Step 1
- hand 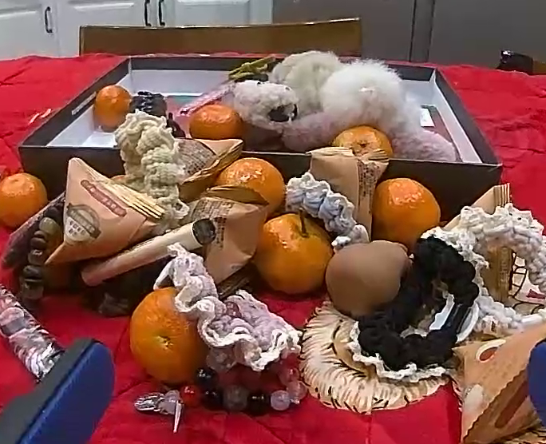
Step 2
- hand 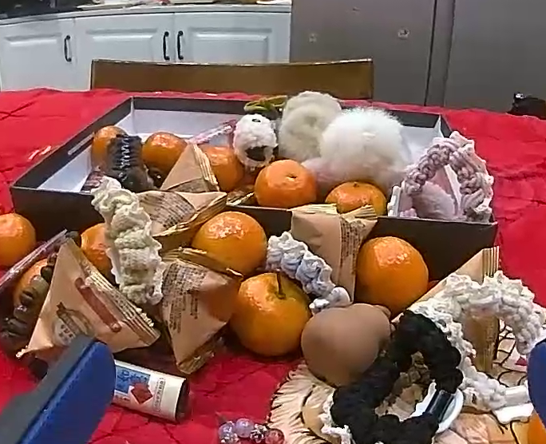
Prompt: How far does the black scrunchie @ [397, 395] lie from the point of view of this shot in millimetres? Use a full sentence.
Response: The camera is separated from the black scrunchie @ [397, 395] by 200 mm.

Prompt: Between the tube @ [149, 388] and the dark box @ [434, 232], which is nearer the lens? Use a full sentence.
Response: Comparing how far the dark box @ [434, 232] and the tube @ [149, 388] are from the camera, the nearer is the tube.

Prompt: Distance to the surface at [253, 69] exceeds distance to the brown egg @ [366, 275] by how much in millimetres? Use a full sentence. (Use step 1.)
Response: Relative to the camera, the surface at [253, 69] is deeper than the brown egg @ [366, 275] by 162 mm.

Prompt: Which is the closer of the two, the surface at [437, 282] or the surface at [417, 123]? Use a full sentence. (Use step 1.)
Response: Of the surface at [417, 123] and the surface at [437, 282], the one nearer the lens is the surface at [437, 282].

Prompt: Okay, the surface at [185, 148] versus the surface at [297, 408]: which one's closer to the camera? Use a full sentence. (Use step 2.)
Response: Of the surface at [185, 148] and the surface at [297, 408], nearest the camera position is the surface at [297, 408].

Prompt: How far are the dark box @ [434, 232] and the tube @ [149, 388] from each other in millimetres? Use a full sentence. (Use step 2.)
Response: Taking depth into account, the dark box @ [434, 232] and the tube @ [149, 388] are 170 mm apart.

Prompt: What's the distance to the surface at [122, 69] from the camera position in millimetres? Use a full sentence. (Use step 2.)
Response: Relative to the camera, the surface at [122, 69] sits at a depth of 791 mm.

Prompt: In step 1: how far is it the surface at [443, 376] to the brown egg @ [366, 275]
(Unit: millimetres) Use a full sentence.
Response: The surface at [443, 376] and the brown egg @ [366, 275] are 57 mm apart.

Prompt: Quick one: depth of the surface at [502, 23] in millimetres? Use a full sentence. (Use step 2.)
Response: The distance from the camera to the surface at [502, 23] is 1140 mm.

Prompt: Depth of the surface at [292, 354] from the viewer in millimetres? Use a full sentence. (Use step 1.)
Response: Seen from the camera, the surface at [292, 354] lies at a depth of 200 mm.

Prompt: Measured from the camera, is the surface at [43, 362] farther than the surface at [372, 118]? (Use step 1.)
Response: no

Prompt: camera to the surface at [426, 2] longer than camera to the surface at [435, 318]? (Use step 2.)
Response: yes

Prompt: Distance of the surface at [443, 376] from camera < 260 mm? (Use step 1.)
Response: yes

